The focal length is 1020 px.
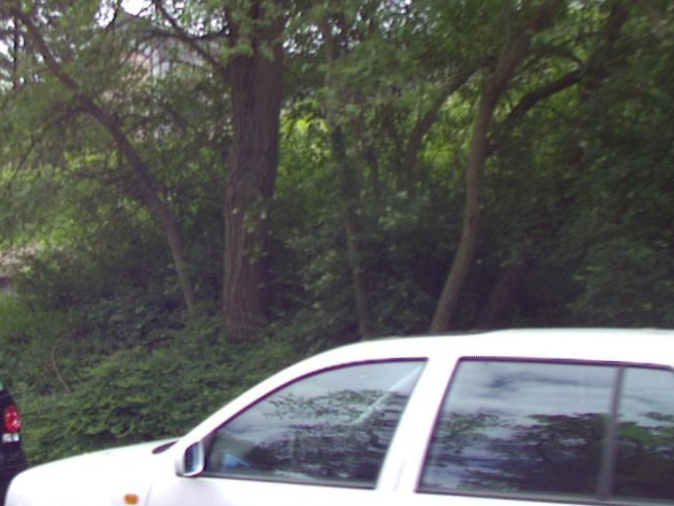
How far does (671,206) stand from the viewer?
7269 millimetres

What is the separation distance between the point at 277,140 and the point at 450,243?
1866 millimetres

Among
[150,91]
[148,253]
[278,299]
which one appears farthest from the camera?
[148,253]

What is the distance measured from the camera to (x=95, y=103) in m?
10.1

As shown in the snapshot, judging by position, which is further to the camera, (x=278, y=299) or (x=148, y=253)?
(x=148, y=253)

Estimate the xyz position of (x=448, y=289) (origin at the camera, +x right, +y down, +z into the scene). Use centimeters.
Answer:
(78, 28, 791)

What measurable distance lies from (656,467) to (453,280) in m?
3.46

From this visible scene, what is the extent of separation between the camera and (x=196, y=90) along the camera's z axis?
1078 cm

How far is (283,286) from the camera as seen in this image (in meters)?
9.06

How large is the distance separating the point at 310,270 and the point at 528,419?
17.0 ft

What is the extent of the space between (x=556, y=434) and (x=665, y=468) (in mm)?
1017

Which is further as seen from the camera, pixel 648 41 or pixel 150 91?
pixel 150 91

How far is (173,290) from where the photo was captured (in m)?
10.1

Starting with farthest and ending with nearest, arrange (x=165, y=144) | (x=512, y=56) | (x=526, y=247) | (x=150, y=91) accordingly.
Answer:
(x=165, y=144) > (x=150, y=91) > (x=526, y=247) > (x=512, y=56)

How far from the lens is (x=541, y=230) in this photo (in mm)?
8133

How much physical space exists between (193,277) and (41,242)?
358 cm

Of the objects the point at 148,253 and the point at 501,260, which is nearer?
the point at 501,260

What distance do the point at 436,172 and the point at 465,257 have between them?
1670 millimetres

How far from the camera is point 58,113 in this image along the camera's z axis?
10.8 meters

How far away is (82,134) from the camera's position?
392 inches

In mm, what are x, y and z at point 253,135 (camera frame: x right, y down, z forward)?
(-863, -1152, 10484)

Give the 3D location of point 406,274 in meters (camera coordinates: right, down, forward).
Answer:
(0.48, 0.16, 7.91)

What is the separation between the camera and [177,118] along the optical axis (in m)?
11.1
